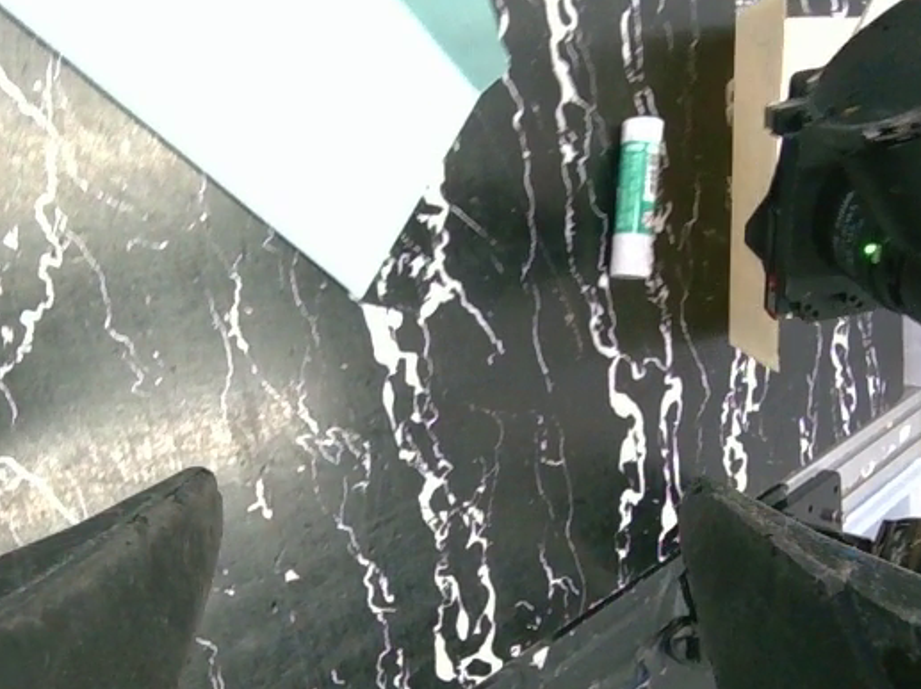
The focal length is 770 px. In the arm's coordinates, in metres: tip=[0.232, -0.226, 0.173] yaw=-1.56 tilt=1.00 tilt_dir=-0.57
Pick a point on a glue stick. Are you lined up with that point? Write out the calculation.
Glue stick: at (643, 127)
Where the gripper would land if lowered straight down: (158, 416)
Offset right in the picture ≈ 0.242 m
Offset up in the picture ≈ 0.132 m
Picture right, in the arm's axes = (cos(yaw), sin(yaw)) = (cos(-1.56), sin(-1.56)) = (0.011, -1.000)
Picture up, in the arm's axes = (-sin(yaw), cos(yaw)) = (1.000, 0.011)
Move = offset right * picture right + offset up * picture up = 0.242 * (0.011, -1.000) + 0.132 * (1.000, 0.011) = (0.135, -0.241) m
Goal = tip + move = (0.232, -0.226) + (0.135, -0.241) = (0.367, -0.467) m
Length of the move = sqrt(0.135^2 + (-0.241)^2) = 0.276 m
Lined up (within 0.02 m)? 0.276 >= 0.02, so no
